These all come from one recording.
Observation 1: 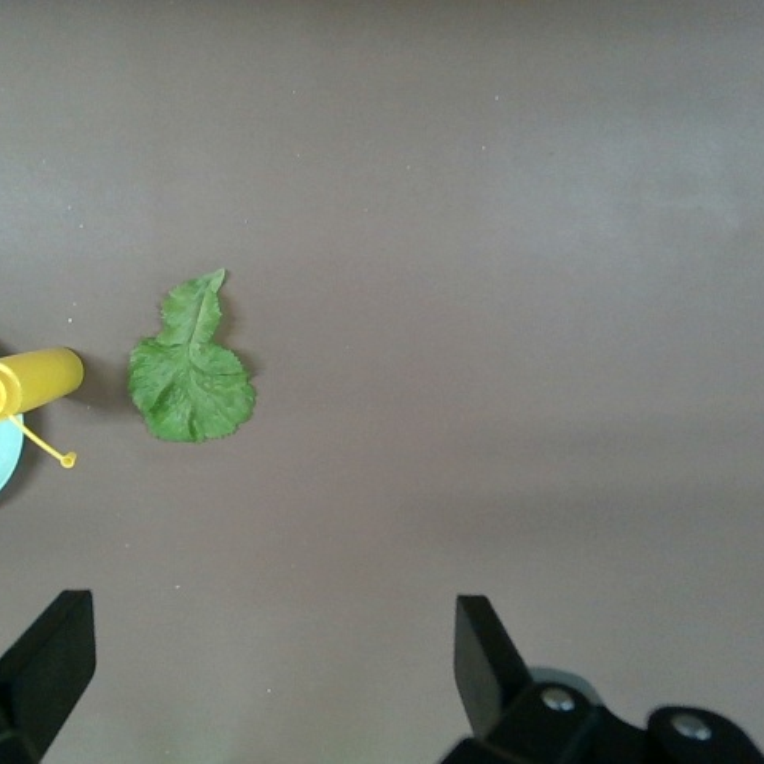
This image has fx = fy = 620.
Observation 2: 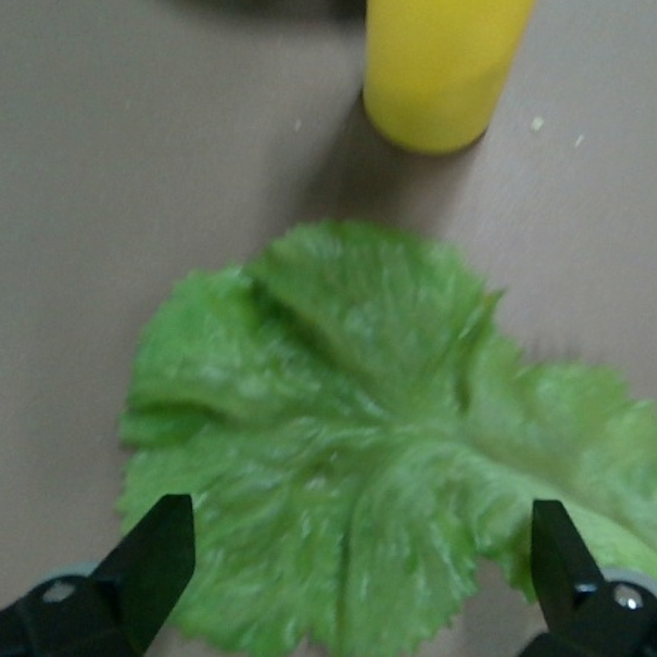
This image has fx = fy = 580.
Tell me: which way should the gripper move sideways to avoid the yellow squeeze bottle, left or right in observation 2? left
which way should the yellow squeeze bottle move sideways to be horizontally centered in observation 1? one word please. right
